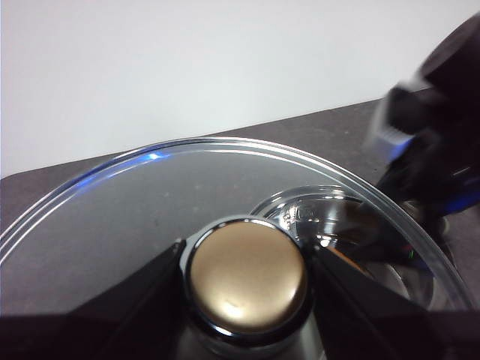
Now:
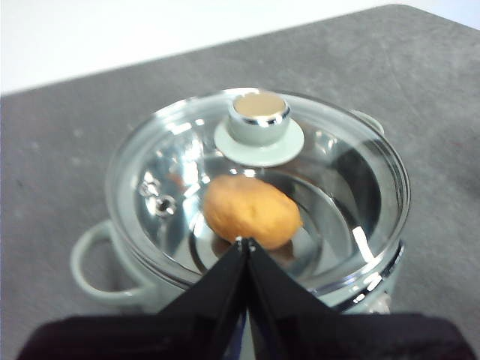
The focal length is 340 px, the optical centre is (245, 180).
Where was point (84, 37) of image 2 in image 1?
[207, 109]
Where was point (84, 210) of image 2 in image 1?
hidden
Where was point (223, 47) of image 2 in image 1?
[313, 117]
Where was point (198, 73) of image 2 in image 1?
[291, 140]
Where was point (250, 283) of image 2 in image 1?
on the gripper
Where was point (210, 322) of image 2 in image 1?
on the gripper
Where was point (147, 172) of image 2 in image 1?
hidden
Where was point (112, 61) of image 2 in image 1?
[224, 126]
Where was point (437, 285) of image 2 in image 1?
out of view
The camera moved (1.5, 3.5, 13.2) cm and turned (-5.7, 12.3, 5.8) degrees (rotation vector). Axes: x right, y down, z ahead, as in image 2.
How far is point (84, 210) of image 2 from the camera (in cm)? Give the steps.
Same point in image 1: hidden, so can't triangulate
Estimated depth ≈ 43.6 cm
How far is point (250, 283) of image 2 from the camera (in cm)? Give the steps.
Same point in image 1: it moves with the camera, so can't triangulate
Estimated depth ≈ 10.7 cm
